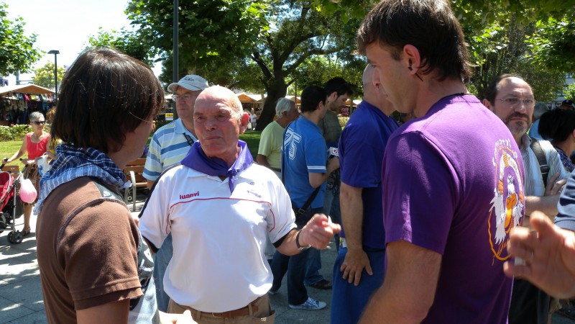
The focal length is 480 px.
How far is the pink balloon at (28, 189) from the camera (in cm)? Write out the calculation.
Opposite edges: (28, 178), (28, 204)
True size ≈ 34.6 cm
Size in the image = 204 - 178 = 26 px
Depth = focal length × true size / size in the image = 480 × 34.6 / 26 = 638.8 cm
